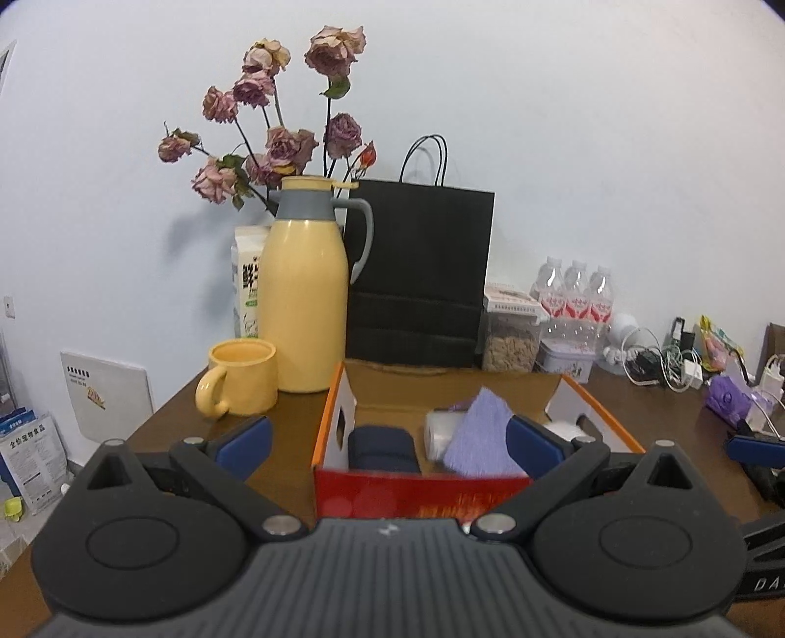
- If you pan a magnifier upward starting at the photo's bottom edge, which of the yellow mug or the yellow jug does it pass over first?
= the yellow mug
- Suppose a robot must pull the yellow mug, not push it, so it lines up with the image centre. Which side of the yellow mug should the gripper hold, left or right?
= right
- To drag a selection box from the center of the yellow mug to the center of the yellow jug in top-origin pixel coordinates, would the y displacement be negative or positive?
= negative
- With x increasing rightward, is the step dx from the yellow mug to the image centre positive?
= yes
